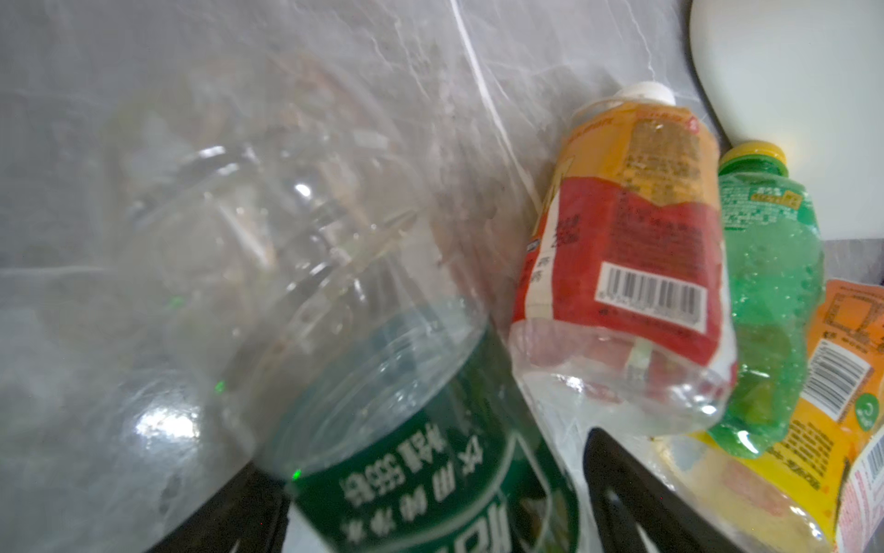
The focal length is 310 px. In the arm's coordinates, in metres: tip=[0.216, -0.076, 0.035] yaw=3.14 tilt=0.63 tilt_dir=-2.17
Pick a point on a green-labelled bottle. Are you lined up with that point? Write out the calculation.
Green-labelled bottle: pixel (771, 233)
Where the gripper would land if lowered vertically: (437, 453)
Offset right in the image ~ 0.137 m
Offset up in the image ~ 0.067 m
Image right, in the arm's axes = (cos(yaw), sin(yaw)) = (cos(3.14), sin(3.14)) = (-1.000, 0.002)
Image up, in the arm's axes = (-sin(yaw), cos(yaw)) = (-0.002, -1.000)
Move = offset right * image right + offset up * image up = 0.137 * (-1.000, 0.002) + 0.067 * (-0.002, -1.000) = (-0.137, -0.067) m
New position = tip + move = (0.216, -0.076) + (-0.137, -0.067) = (0.079, -0.143) m
Distance to move = sqrt((-0.137)**2 + (-0.067)**2) = 0.153 m
Lined up (within 0.02 m)? 0.153 >= 0.02, so no
